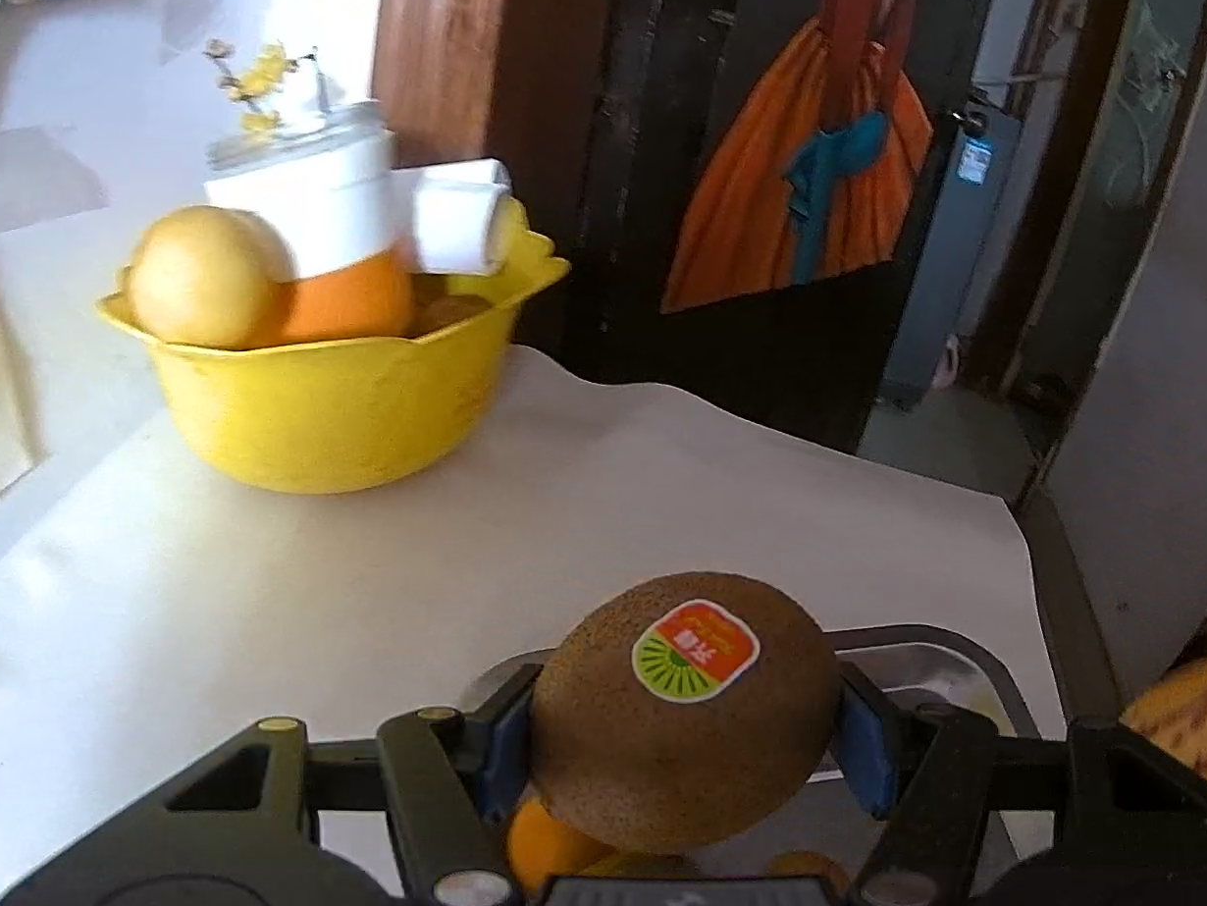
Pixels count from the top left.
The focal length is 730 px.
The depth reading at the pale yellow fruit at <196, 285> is 19.7 cm.
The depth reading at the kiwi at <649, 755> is 11.1 cm.
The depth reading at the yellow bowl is 24.9 cm.
